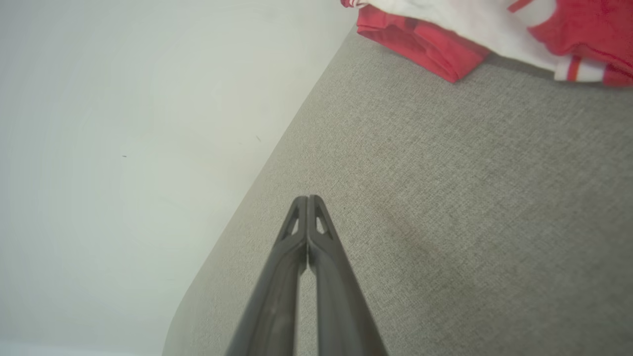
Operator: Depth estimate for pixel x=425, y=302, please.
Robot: 13.5 cm
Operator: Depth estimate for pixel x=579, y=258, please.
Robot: 9.4 cm
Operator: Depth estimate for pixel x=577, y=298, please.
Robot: 9.0 cm
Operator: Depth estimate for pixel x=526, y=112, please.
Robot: 12.9 cm
